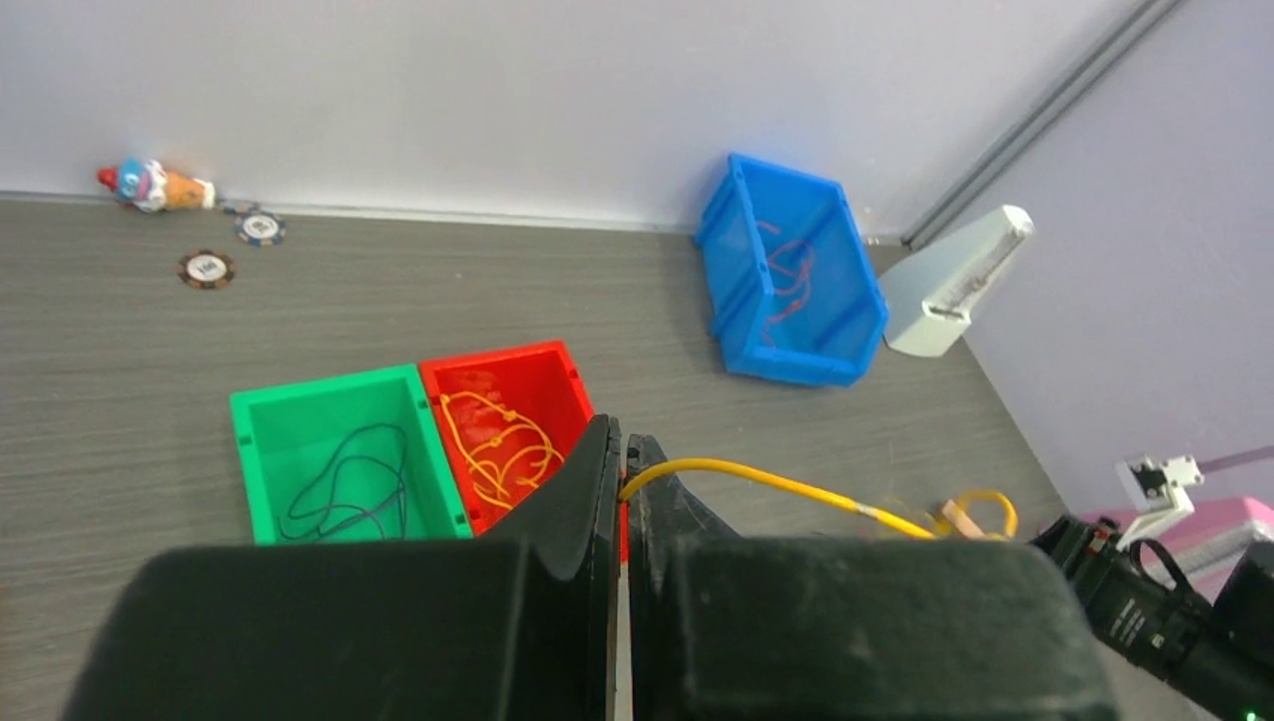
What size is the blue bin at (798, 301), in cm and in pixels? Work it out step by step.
Real span: about 19.3 cm
Opposite edges: (705, 258), (879, 291)
Span in pixels = sqrt((879 - 705)^2 + (291 - 258)^2) = 177 px
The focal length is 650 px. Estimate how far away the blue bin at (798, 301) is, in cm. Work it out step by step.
Distance = focal length * real span / span in pixels = 650 * 19.3 / 177 = 70.9 cm
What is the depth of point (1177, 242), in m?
0.719
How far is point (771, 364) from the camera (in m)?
0.660
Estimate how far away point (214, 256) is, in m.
0.549
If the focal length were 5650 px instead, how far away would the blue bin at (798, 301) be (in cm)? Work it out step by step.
Distance = focal length * real span / span in pixels = 5650 * 19.3 / 177 = 616.1 cm
